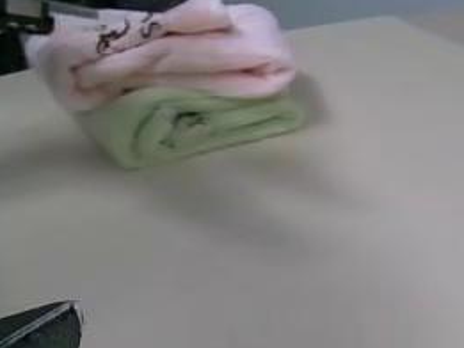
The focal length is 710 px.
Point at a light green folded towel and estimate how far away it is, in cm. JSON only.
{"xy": [200, 123], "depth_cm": 49.7}
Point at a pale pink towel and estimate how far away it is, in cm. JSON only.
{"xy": [173, 38], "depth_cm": 48.1}
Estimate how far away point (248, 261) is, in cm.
38.7
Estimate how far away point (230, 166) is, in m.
0.495
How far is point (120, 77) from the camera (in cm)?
47.8
